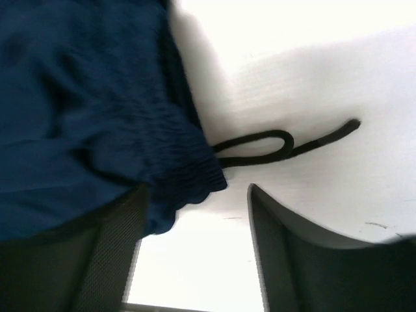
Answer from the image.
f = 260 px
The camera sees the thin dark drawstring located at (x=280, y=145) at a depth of 0.185 meters.
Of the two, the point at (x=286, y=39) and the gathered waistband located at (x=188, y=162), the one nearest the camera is the point at (x=286, y=39).
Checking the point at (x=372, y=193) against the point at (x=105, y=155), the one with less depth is the point at (x=372, y=193).
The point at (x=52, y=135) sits 0.220 meters from the camera.
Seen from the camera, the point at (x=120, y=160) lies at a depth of 0.217 meters.
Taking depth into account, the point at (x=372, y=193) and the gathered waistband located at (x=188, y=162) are 0.137 meters apart.
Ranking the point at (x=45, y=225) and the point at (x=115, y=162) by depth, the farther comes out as the point at (x=45, y=225).
